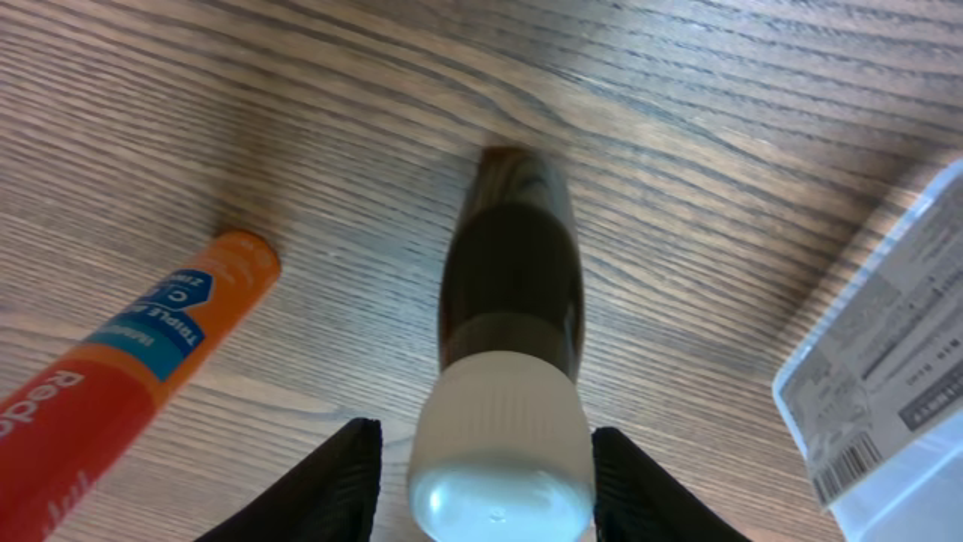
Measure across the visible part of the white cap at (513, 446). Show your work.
True size ≈ 2.6 cm
Endpoints: (414, 446), (590, 446)
Size in the image = 590 − 414 = 176 px
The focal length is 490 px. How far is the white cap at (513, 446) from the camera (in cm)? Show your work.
Depth = focal length × true size ÷ size in the image = 490 × 2.6 ÷ 176 = 7.2 cm
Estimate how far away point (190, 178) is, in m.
0.173
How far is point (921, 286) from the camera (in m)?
0.136
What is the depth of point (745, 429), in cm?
20.5
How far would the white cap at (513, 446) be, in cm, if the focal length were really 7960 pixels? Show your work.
Depth = focal length × true size ÷ size in the image = 7960 × 2.6 ÷ 176 = 117.6 cm
